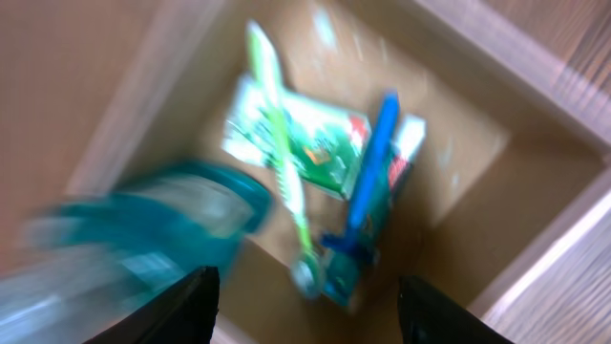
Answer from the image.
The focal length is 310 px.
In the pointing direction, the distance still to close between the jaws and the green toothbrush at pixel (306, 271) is 4.7 in.
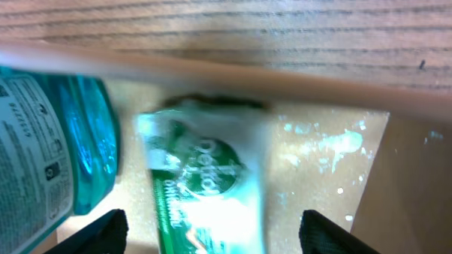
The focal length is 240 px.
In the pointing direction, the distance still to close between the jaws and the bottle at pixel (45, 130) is 0.3 in.
